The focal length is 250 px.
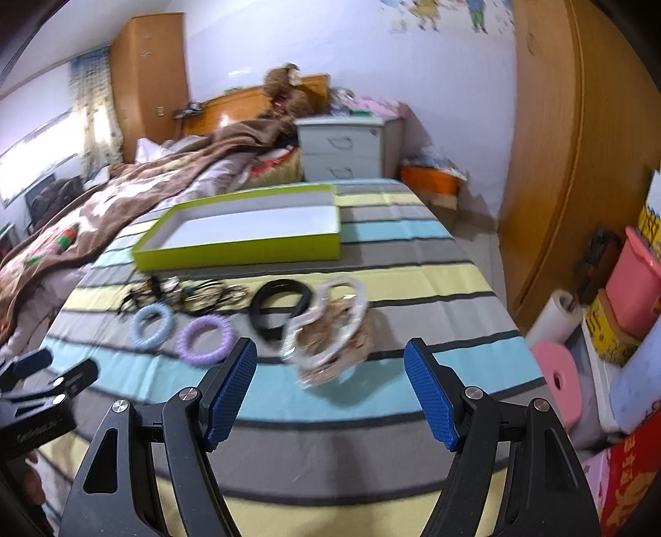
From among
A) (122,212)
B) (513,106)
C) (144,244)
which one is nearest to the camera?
(144,244)

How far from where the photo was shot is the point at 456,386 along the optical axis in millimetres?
76

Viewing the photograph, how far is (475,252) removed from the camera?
1111mm

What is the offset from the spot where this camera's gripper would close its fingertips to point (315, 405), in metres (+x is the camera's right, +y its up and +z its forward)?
(-0.010, -0.048, 0.024)

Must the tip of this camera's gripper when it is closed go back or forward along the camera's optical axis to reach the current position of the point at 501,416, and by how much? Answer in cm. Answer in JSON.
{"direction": "back", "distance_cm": 6.9}

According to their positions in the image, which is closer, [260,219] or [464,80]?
[260,219]

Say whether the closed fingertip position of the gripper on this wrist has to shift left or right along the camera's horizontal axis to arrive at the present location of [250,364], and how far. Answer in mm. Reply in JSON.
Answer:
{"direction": "left", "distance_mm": 36}

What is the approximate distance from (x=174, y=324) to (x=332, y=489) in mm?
196

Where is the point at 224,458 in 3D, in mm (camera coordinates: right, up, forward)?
(-65, -114, 121)

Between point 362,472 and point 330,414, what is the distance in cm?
4.5

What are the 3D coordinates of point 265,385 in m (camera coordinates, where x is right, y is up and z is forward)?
(-0.045, -0.076, 0.165)

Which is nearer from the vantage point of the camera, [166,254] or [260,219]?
[166,254]

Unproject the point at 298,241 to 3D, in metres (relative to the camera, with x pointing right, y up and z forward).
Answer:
(-0.030, 0.037, 0.255)

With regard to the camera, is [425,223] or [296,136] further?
[296,136]

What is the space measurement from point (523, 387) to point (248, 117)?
1959mm

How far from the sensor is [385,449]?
126 mm

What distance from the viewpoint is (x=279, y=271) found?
264 mm

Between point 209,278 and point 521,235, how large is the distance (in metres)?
1.00

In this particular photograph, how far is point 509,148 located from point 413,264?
1.32 metres

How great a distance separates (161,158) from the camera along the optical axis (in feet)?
3.90

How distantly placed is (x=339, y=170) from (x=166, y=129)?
5.795 feet

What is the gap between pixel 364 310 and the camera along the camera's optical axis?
0.17 m

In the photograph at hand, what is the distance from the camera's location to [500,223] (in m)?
1.17

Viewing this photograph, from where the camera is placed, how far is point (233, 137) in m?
1.02

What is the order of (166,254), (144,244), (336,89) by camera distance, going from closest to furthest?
(166,254)
(144,244)
(336,89)

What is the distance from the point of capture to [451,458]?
113mm

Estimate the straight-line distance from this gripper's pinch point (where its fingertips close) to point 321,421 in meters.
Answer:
0.06
